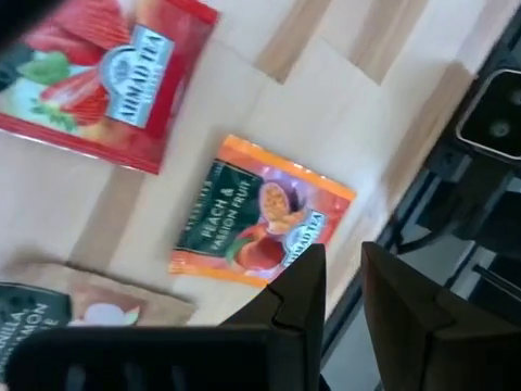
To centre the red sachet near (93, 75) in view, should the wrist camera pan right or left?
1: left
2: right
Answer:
1: left
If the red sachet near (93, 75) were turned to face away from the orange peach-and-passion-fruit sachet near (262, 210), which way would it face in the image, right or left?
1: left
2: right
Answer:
1: left
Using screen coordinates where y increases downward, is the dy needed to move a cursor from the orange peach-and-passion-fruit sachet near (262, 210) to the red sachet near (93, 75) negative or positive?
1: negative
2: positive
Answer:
1: negative
